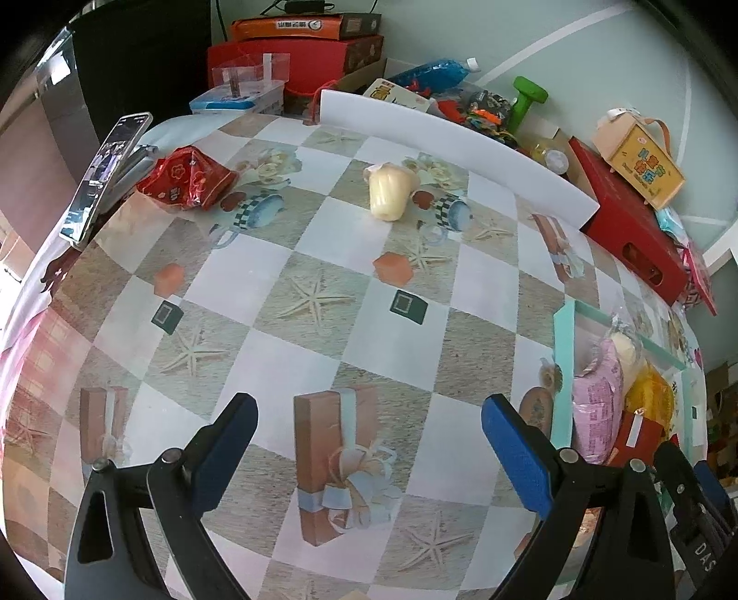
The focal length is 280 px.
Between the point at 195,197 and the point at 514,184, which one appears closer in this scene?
the point at 195,197

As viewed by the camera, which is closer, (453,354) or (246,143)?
(453,354)

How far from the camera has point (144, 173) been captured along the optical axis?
0.223 m

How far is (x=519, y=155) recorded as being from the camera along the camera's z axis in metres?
0.275

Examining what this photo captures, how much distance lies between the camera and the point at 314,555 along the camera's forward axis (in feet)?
0.393

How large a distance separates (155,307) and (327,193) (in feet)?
0.563

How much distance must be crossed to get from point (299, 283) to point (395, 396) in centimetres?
9.9

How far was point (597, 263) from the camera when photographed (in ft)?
0.869

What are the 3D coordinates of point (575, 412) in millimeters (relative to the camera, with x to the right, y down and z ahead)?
(140, 64, 146)

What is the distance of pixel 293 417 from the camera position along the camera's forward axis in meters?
0.154

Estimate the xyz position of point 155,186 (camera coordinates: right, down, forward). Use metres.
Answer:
(-0.169, -0.104, 0.161)

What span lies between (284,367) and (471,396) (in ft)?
0.401

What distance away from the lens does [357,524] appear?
0.132 meters

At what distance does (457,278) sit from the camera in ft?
0.709

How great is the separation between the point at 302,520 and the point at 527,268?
27.0cm

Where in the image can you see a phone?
(106, 176)

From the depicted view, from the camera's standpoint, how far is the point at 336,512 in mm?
134

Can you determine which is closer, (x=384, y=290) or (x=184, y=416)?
(x=184, y=416)
